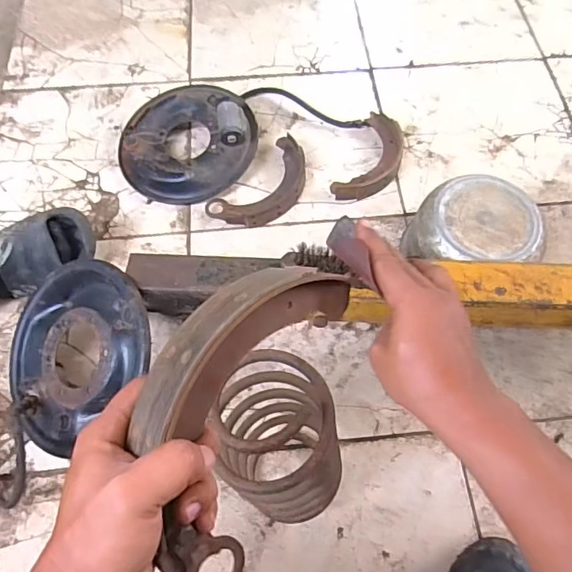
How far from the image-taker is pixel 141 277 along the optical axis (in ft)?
2.328

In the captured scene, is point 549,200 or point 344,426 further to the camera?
point 549,200

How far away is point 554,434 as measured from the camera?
0.751 meters

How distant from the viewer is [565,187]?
3.142ft

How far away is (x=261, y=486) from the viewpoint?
47.6 cm

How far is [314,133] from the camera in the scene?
1048mm

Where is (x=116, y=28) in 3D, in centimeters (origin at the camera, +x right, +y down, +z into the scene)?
(-38.9, -59.2, 120.4)

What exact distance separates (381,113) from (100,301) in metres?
0.683

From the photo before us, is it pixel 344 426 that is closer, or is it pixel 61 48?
pixel 344 426

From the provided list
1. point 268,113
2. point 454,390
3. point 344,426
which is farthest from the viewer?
point 268,113

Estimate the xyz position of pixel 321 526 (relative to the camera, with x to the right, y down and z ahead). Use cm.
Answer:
(5.1, 33.7, 69.8)

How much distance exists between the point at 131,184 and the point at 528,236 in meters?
0.720

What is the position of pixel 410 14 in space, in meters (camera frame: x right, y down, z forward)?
(0.301, -0.655, 1.224)

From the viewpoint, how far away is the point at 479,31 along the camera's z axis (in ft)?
3.839

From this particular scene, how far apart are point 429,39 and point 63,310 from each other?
3.255 feet

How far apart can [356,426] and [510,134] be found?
2.253 ft

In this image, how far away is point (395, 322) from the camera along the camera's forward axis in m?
0.329

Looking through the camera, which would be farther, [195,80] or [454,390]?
[195,80]

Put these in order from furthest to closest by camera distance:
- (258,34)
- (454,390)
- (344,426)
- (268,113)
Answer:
(258,34) > (268,113) > (344,426) > (454,390)

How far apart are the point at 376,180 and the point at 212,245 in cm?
32.8

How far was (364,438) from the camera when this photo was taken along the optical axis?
2.467 ft

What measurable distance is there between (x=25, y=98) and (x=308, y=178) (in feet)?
2.091

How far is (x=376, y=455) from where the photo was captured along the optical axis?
74.6cm
